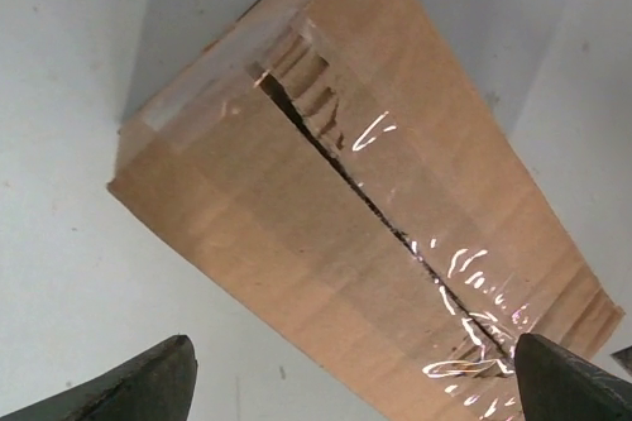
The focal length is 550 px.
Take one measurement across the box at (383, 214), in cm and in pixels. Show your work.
Physical size ≈ 9.5 cm
Opposite edges: (271, 325), (488, 111)
Size in pixels = sqrt((488 - 271)^2 + (325 - 111)^2) = 305 px
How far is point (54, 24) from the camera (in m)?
0.218
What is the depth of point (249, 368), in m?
0.306
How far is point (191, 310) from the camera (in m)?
0.281
